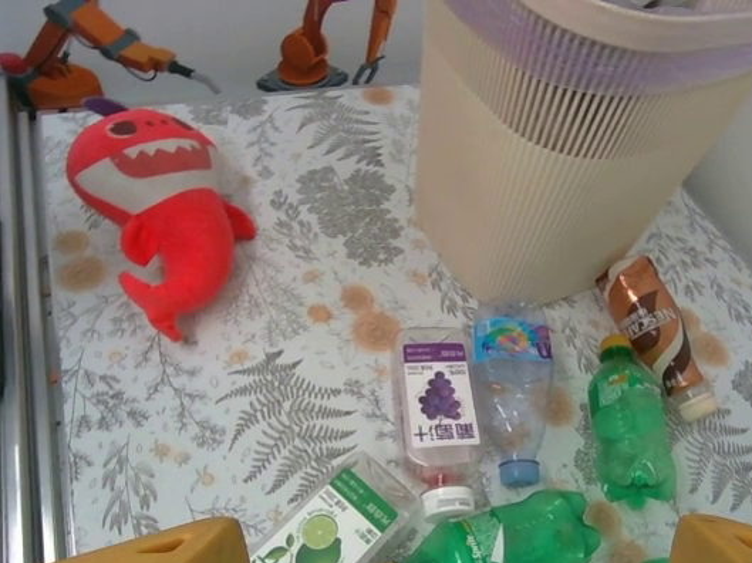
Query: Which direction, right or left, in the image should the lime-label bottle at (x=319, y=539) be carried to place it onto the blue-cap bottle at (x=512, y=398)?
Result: right
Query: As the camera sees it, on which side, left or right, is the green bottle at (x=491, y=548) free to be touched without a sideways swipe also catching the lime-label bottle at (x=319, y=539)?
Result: right
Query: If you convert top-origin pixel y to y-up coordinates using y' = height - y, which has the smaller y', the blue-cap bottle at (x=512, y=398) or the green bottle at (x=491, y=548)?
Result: the green bottle
